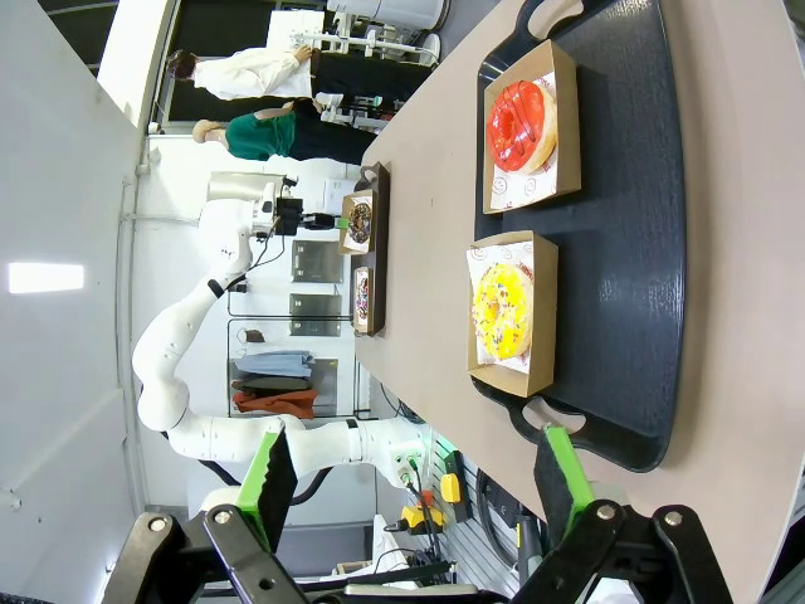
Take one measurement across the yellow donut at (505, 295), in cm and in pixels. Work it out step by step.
Actual span ≈ 8.7 cm
Edge pixels: (503, 264), (503, 357)
Span in pixels = 357 - 264 = 93 px
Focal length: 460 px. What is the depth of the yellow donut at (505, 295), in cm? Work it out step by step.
Distance = focal length · actual span / span in pixels = 460 · 8.7 / 93 = 43.0 cm
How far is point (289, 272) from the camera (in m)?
4.30
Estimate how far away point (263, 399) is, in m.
4.05
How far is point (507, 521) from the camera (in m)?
0.71
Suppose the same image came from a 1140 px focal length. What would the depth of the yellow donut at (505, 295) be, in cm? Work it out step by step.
Distance = focal length · actual span / span in pixels = 1140 · 8.7 / 93 = 106.6 cm
